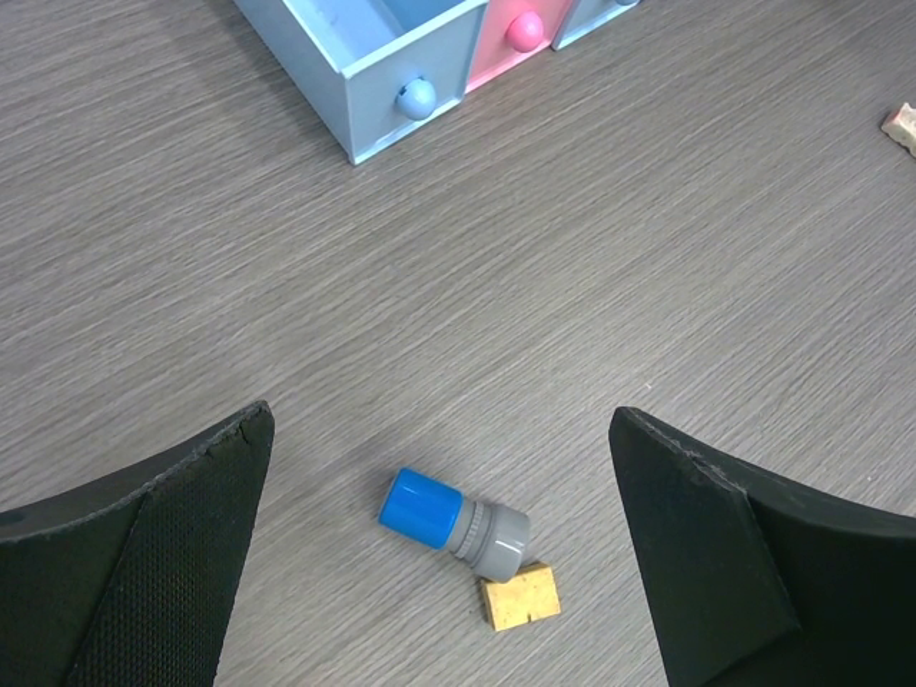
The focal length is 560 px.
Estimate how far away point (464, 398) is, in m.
0.282
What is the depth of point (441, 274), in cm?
29.3
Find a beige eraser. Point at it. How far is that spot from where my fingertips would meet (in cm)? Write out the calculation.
Where the fingertips would meet: pixel (446, 415), depth: about 14.9 cm
Beige eraser: pixel (525, 600), depth: about 25.5 cm
Forward = object depth - fingertip depth = 25.5 - 14.9 = 10.6 cm
Right of the fingertips: about 3.4 cm
Down from the fingertips: about 9.8 cm
Straight-line distance = sqrt(forward^2 + right^2 + down^2) = sqrt(10.6^2 + 3.4^2 + 9.8^2) = 14.8 cm
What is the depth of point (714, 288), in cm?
32.3
